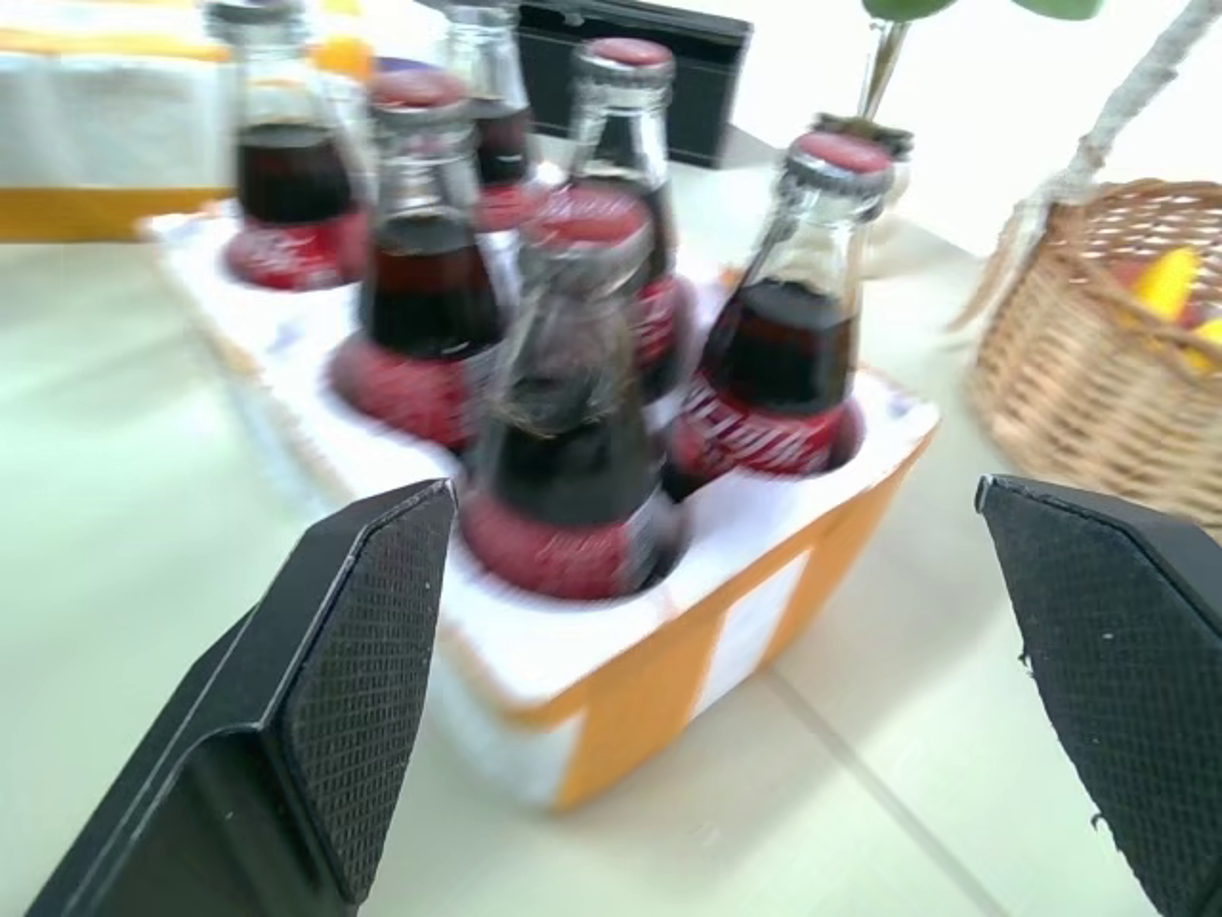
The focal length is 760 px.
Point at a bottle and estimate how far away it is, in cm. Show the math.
Pixel: (770, 386)
Endpoints: (744, 467), (869, 142)
Size in the image = sqrt((869 - 744)^2 + (467 - 142)^2) = 348 px
True size: about 9.1 cm
Depth = focal length * true size / size in the image = 760 * 9.1 / 348 = 19.9 cm
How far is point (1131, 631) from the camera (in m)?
0.071
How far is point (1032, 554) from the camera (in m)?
0.090
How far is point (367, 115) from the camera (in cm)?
19.2
